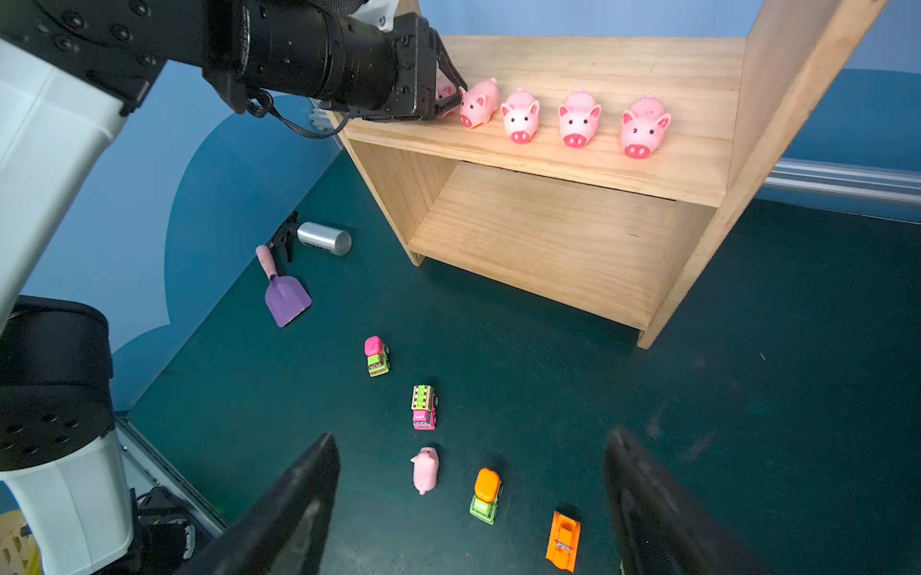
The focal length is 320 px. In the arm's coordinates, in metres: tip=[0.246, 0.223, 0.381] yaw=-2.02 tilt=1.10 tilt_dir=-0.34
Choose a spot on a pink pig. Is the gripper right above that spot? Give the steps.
Pink pig: pixel (647, 120)
Going straight down, the gripper lands at: (526, 493)
Gap right in the image ≈ 0.129 m
Gap up in the image ≈ 0.203 m
Image right, in the arm's axes = (cos(yaw), sin(yaw)) = (cos(-2.02), sin(-2.02)) = (-0.434, -0.901)
Image up, in the arm's axes = (-sin(yaw), cos(yaw)) = (0.901, -0.434)
Move = gap right × image right + gap up × image up = 0.129 × (-0.434, -0.901) + 0.203 × (0.901, -0.434) = (0.127, -0.204) m
Goal = tip + move = (0.246, 0.223) + (0.127, -0.204) = (0.373, 0.019) m
Length of the move = √(0.127² + (-0.204)²) = 0.240 m
Lined up (within 0.02 m)? 0.240 ≥ 0.02, so no
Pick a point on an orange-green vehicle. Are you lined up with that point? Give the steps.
Orange-green vehicle: pixel (567, 528)
Going straight down, the gripper lands at: (526, 493)
Gap right in the image ≈ 0.041 m
Gap up in the image ≈ -0.030 m
Image right, in the arm's axes = (cos(yaw), sin(yaw)) = (cos(-2.02), sin(-2.02)) = (-0.434, -0.901)
Image up, in the arm's axes = (-sin(yaw), cos(yaw)) = (0.901, -0.434)
Move = gap right × image right + gap up × image up = 0.041 × (-0.434, -0.901) + (-0.030) × (0.901, -0.434) = (-0.045, -0.024) m
Goal = tip + move = (0.246, 0.223) + (-0.045, -0.024) = (0.201, 0.199) m
Length of the move = √((-0.045)² + (-0.024)²) = 0.051 m
Lined up (within 0.02 m)? 0.051 ≥ 0.02, so no
